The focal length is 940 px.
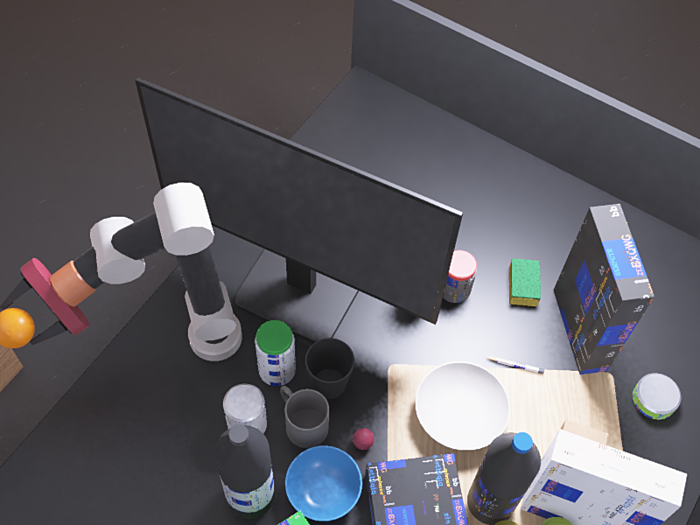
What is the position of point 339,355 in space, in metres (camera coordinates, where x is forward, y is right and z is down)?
(1.799, -0.019, 0.178)

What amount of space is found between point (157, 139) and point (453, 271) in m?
0.620

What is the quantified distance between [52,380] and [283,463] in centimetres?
107.6

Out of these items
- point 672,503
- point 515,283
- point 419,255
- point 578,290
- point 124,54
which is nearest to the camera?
point 672,503

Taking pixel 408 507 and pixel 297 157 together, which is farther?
pixel 408 507

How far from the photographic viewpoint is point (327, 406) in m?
1.712

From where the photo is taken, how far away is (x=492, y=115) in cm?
211.7

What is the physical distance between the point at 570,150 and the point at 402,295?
0.589m

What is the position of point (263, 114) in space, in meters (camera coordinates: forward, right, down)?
(3.079, -0.281, -0.484)

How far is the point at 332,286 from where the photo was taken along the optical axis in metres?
1.935

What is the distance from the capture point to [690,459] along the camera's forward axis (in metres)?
1.778

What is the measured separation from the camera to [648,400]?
1.800m

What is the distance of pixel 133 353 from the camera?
185.5cm

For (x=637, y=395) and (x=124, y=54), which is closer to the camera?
(x=637, y=395)

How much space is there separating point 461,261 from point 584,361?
306 millimetres

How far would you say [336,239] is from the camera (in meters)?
1.680

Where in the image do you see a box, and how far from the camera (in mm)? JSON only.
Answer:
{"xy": [602, 289], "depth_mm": 1684}

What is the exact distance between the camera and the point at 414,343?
6.185 ft
